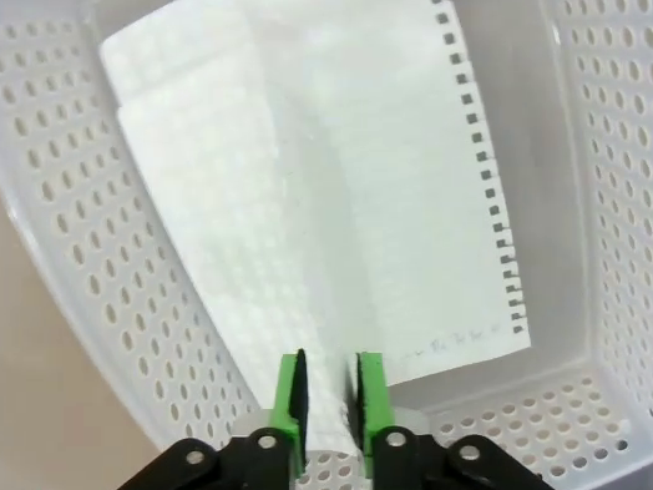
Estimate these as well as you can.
The depth at the point at 389,435 is 10.1cm.
The point at 446,172 sits 18.6cm from the camera.
The photo places the point at 485,24 at a depth of 16.0cm.
